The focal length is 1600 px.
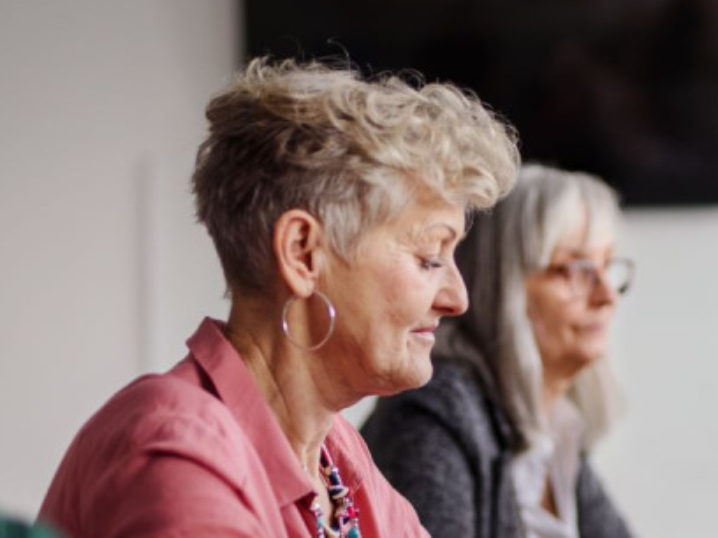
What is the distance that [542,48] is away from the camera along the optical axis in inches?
170

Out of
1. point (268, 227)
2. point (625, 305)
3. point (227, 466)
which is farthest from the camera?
point (625, 305)

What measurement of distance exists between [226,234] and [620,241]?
8.98 ft

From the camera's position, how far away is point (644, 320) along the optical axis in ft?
14.0

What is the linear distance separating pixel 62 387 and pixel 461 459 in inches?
85.2

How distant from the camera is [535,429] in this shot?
103 inches

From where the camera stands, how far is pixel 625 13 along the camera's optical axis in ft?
14.2

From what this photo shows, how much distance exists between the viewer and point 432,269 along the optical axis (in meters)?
1.72

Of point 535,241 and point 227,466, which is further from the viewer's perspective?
point 535,241

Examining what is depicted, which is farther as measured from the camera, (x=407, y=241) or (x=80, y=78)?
(x=80, y=78)

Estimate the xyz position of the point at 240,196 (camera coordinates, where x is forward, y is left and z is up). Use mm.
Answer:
(1644, 121, 75)

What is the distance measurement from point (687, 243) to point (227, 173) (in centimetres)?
281

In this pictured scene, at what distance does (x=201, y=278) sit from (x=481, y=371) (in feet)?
5.94

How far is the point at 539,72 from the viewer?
14.1 ft

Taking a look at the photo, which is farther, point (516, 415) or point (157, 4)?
point (157, 4)

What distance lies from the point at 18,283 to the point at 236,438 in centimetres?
304

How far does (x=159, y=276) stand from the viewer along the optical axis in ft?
14.2

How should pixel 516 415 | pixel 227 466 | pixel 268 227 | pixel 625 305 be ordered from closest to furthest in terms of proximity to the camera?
pixel 227 466 < pixel 268 227 < pixel 516 415 < pixel 625 305

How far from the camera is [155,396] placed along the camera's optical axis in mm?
1407

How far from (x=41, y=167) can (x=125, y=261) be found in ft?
1.12

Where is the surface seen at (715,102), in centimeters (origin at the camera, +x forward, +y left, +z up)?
(428, -96, 45)

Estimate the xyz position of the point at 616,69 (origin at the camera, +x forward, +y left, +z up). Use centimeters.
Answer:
(431, -69, 54)

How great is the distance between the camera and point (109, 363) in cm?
434
